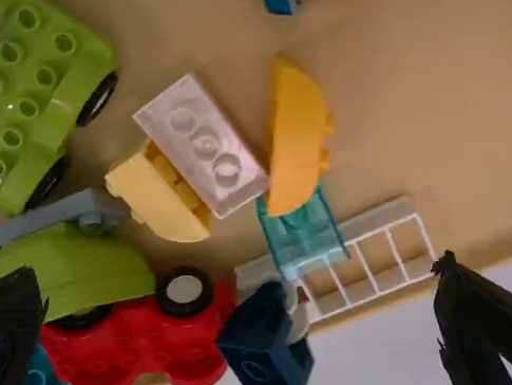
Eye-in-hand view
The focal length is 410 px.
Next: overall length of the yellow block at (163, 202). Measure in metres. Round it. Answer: My estimate is 0.05 m.
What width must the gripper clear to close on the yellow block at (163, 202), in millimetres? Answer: Around 26 mm across.
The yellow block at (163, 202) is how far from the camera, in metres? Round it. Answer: It's 0.17 m away.
